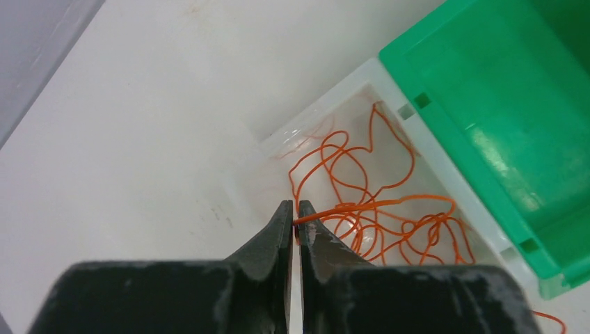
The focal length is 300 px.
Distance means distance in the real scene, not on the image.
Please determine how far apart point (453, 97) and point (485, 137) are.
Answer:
36 mm
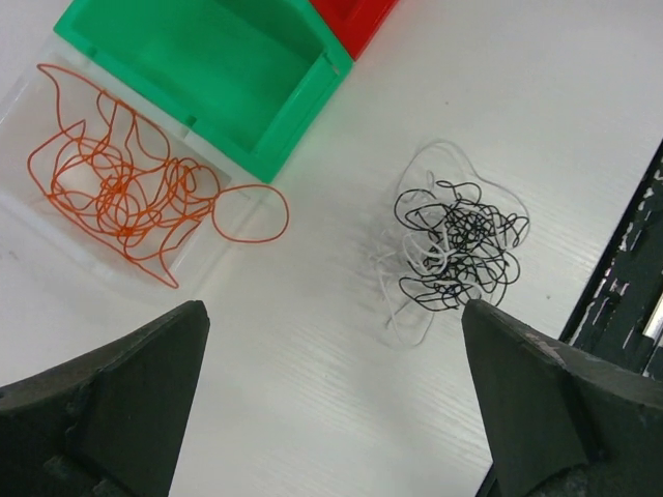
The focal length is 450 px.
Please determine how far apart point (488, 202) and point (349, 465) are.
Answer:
246 mm
